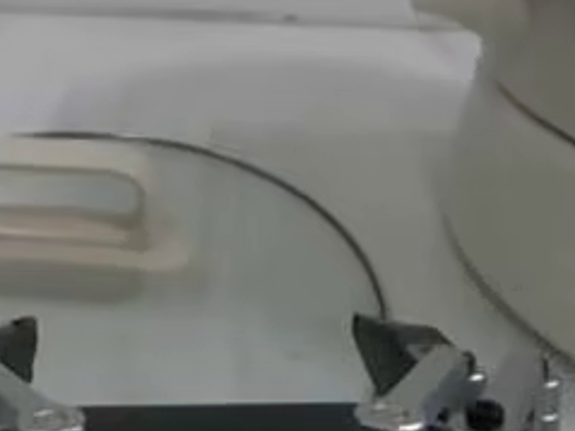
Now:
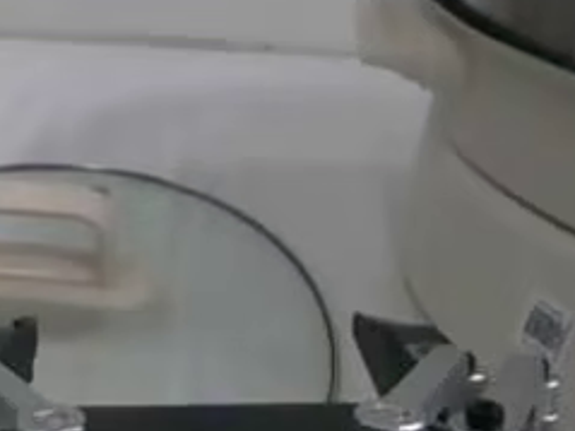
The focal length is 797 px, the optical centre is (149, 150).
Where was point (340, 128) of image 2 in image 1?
[374, 95]
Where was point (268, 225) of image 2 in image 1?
[305, 190]
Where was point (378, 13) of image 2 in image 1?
out of view
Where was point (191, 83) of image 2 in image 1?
[217, 52]
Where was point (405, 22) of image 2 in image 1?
out of view
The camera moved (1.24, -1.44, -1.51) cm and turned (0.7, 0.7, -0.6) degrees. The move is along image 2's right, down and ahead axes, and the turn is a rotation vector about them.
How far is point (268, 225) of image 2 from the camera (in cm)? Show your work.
In image 1: (305, 190)
Lens distortion: small
With the camera's turn undone = (305, 190) rotated by (-0.7, -0.7, 0.6) degrees = (295, 201)
Disparity in x = 295 - 268 = 27 px
Pixels from centre = 295 - 149 = 146 px
Depth = (focal length * move right - pixels from centre * move ahead) / disparity = (797 * 1.24 - 146 * (-1.51)) / 27 = (988.28 - (-220.46)) / 27 = 1208.74 / 27 = 44.8 cm
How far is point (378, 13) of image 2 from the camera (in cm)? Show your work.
In image 1: out of view, so can't triangulate
Estimated depth: about 35.3 cm
